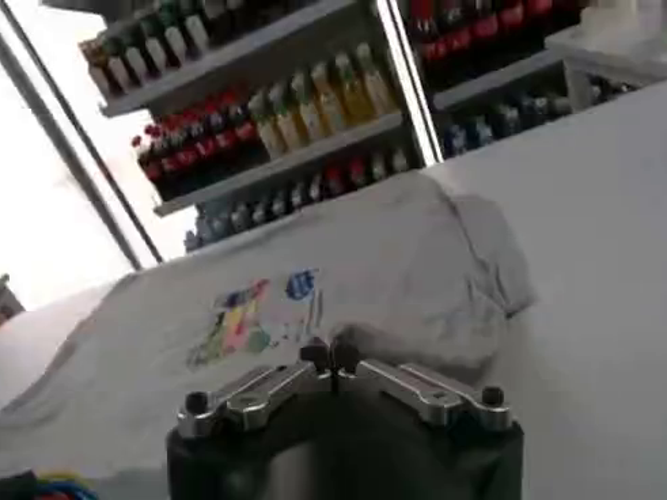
**Question:** Determine the distance from the spot at (235, 325) to the spot at (78, 128). [cm] Tell me briefly.
**Answer:** It's about 120.3 centimeters.

**Question:** Find the distance between the spot at (487, 60) and the camera. [cm] Tell me briefly.
**Answer:** Maybe 129.0 centimeters.

**Question:** From the camera, how far is the spot at (174, 42)? [cm] Tell me briefly.
**Answer:** Close to 134.5 centimeters.

**Question:** What distance is the spot at (235, 325) from the camera at? [cm] Tell me briefly.
**Answer:** Roughly 48.1 centimeters from the viewpoint.

**Question:** The spot at (78, 128) and the spot at (443, 253): which of them is farther from the lens? Tell me briefly.
**Answer:** I'd go with the spot at (78, 128).

**Question:** Roughly how far is the spot at (174, 42) from the spot at (666, 178) in the actual scene? [cm] Tell me briefly.
**Answer:** ~133.6 centimeters

**Question:** At what distance from the camera does the spot at (579, 227) appear? [cm] Tell me briefly.
**Answer:** That's 40.0 centimeters.

**Question:** How far off is the spot at (666, 178) from whoever took this picture? [cm] Tell me briefly.
**Answer:** Roughly 41.6 centimeters.

